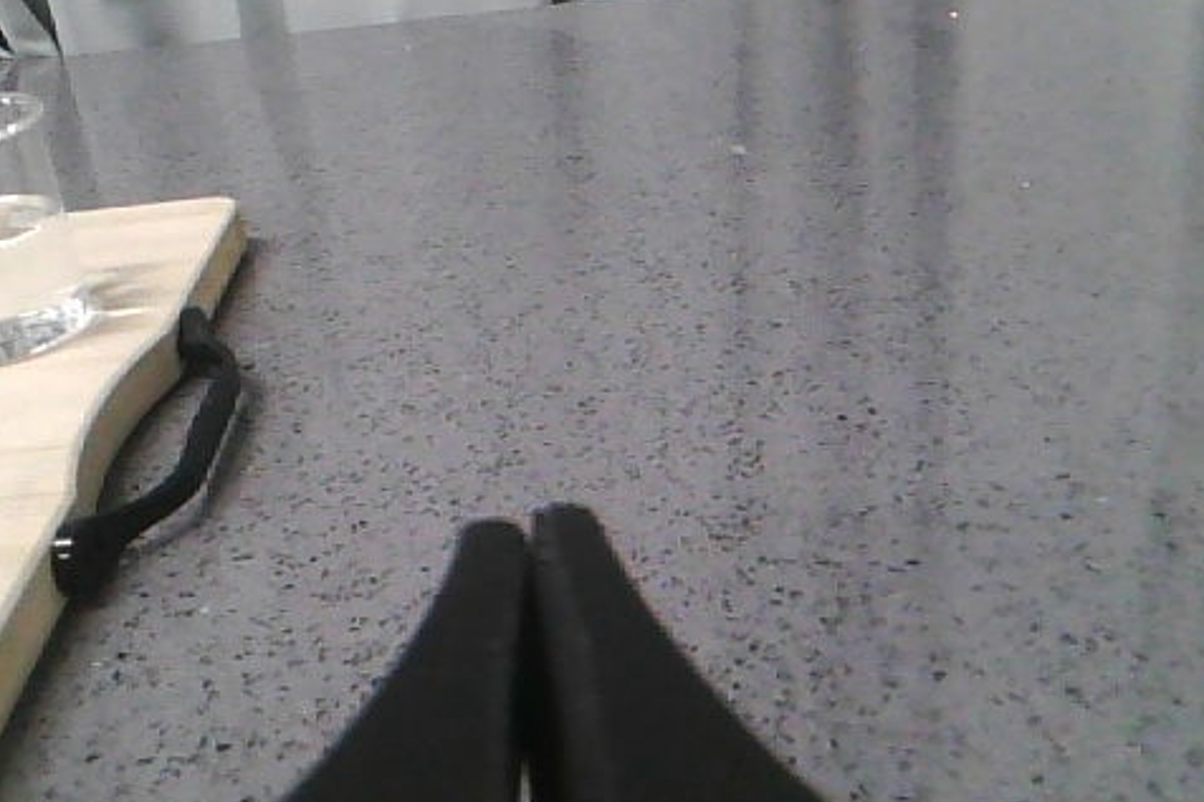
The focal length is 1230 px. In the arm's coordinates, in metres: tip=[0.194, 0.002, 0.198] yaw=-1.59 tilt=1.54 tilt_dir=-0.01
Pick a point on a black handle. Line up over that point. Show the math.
Black handle: at (87, 545)
Going straight down, the gripper lands: below the image
Offset right in the image: about -0.101 m
Offset up in the image: about 0.121 m
Image right, in the arm's axes = (cos(yaw), sin(yaw)) = (cos(-1.59), sin(-1.59)) = (-0.019, -1.000)
Image up, in the arm's axes = (-sin(yaw), cos(yaw)) = (1.000, -0.019)
Move = offset right * image right + offset up * image up = -0.101 * (-0.019, -1.000) + 0.121 * (1.000, -0.019) = (0.123, 0.099) m
Target = tip + move = (0.194, 0.002) + (0.123, 0.099) = (0.317, 0.101) m
Length of the move = sqrt(0.123^2 + 0.099^2) = 0.158 m
Lined up before moving (within 0.02 m)? 0.158 >= 0.02, so no
